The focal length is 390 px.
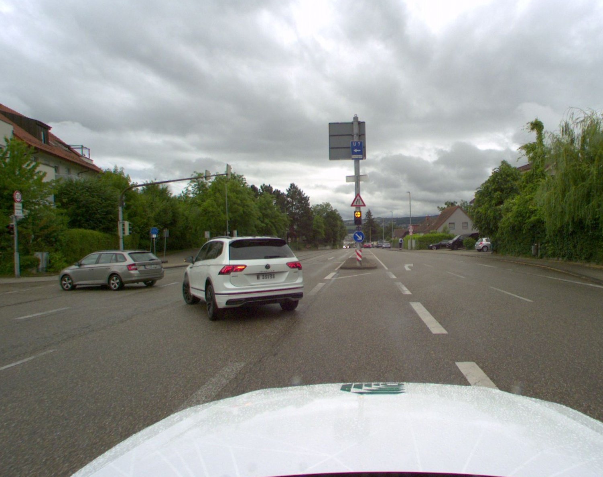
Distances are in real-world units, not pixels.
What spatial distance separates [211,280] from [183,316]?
3.96 feet

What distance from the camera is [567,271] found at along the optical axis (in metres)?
15.5

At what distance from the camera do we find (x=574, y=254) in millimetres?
19446

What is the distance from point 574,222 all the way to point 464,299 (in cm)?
1457

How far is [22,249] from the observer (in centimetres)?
2380

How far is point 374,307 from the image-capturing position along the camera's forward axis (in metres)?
8.47

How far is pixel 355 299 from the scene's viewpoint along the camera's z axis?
31.5ft

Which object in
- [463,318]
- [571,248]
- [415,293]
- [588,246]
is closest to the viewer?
[463,318]

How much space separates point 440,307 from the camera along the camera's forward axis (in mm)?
7988

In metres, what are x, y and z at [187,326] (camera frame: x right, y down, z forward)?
(-2.02, 1.61, 7.76)

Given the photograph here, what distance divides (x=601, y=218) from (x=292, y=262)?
14.8 m

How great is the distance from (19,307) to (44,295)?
9.34 feet

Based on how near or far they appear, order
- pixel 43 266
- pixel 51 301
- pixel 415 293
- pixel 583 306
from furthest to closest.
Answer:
1. pixel 43 266
2. pixel 51 301
3. pixel 415 293
4. pixel 583 306

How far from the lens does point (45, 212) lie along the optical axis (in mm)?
25184

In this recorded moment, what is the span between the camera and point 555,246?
21438mm

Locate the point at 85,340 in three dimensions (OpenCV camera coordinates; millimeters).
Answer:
(-3413, 1638, 7096)

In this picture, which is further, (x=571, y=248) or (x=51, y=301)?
(x=571, y=248)

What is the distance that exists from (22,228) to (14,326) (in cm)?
1742

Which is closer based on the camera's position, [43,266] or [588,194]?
[588,194]

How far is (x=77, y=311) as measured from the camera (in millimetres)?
10615

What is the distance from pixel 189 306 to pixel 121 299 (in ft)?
11.2

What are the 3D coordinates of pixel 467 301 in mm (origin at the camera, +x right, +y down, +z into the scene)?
(3878, 1443, 8458)

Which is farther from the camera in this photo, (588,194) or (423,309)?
(588,194)
